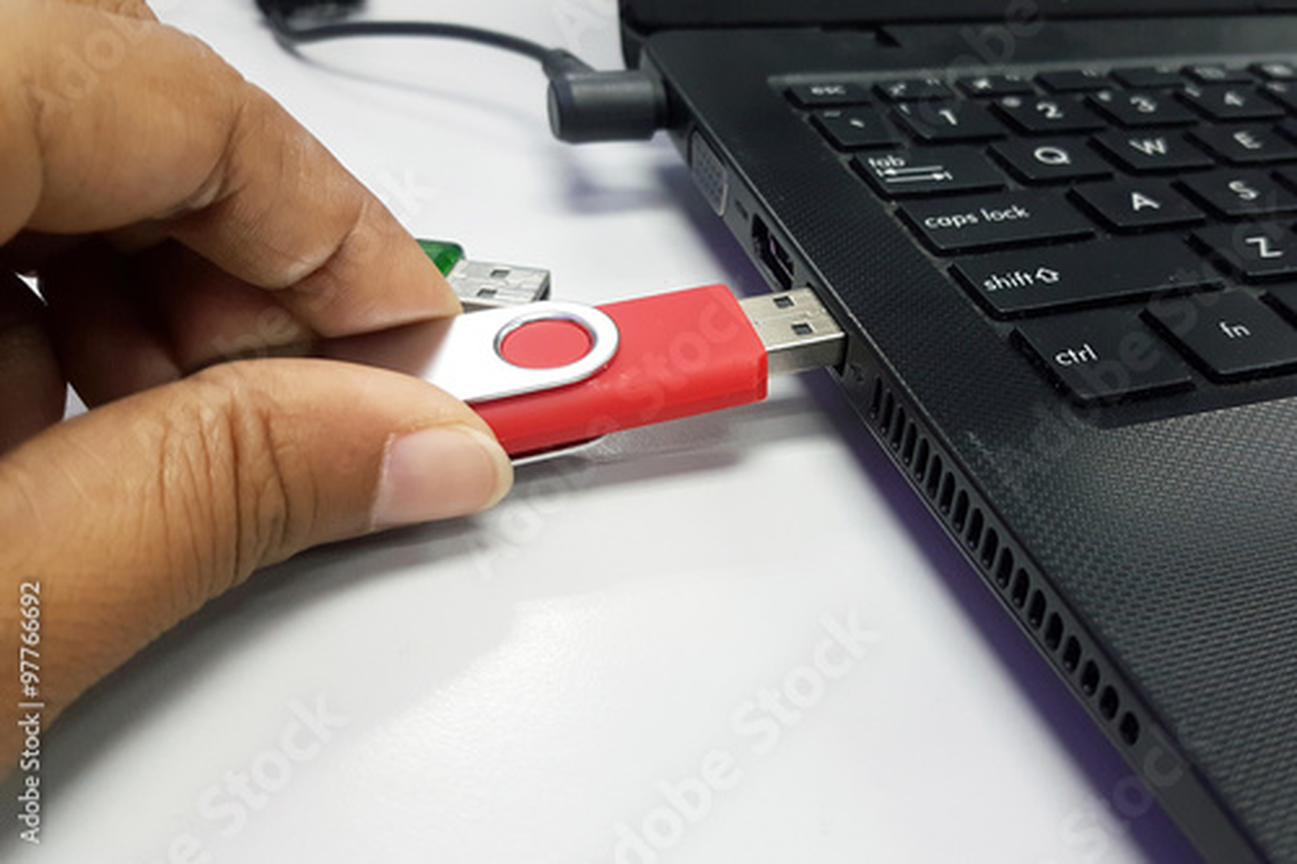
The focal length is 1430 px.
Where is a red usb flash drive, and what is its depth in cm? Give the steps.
Location: (610, 359)
Edge pixels: (330, 354), (844, 343)
Apparent size = √((844 - 330)² + (354 - 343)²) = 514 px
Actual size ≈ 6.1 cm
Depth = focal length × actual size / apparent size = 1430 × 6.1 / 514 = 17.0 cm
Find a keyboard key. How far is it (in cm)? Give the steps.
Location: (1082, 273)
Edge pixels: (963, 284), (1210, 268)
Apparent size = √((1210 - 963)² + (284 - 268)²) = 248 px
Actual size ≈ 3.1 cm
Depth = focal length × actual size / apparent size = 1430 × 3.1 / 248 = 17.9 cm
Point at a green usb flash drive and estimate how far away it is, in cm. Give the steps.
Location: (486, 278)
Edge pixels: (424, 252), (546, 297)
Apparent size = √((546 - 424)² + (297 - 252)²) = 130 px
Actual size ≈ 1.7 cm
Depth = focal length × actual size / apparent size = 1430 × 1.7 / 130 = 18.7 cm
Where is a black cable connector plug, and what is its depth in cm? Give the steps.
Location: (603, 102)
Edge pixels: (551, 92), (665, 118)
Apparent size = √((665 - 551)² + (118 - 92)²) = 117 px
Actual size ≈ 1.8 cm
Depth = focal length × actual size / apparent size = 1430 × 1.8 / 117 = 22.0 cm
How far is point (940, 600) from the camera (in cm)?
15.9
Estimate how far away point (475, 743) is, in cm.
14.4
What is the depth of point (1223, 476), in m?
0.154
